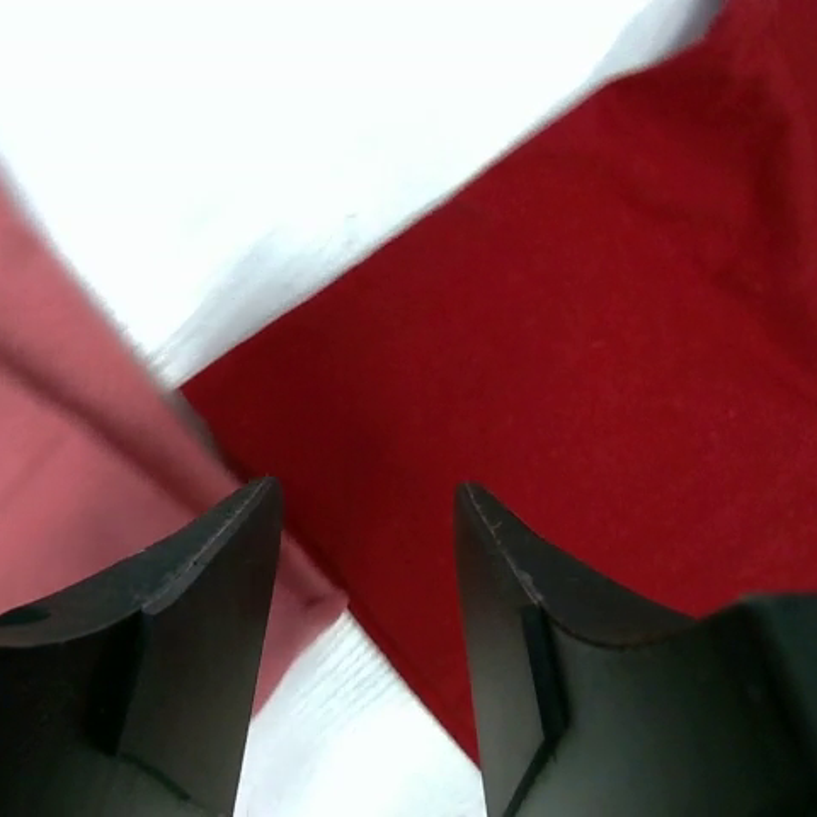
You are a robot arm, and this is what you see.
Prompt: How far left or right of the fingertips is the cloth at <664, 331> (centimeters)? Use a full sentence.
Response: Lining my fingers up with the cloth at <664, 331> takes a sideways move of 8.8 centimeters to the right.

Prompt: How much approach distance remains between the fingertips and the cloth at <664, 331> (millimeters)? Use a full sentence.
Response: Depth-wise, along the approach, the cloth at <664, 331> lies in front of the fingers by 67 millimeters.

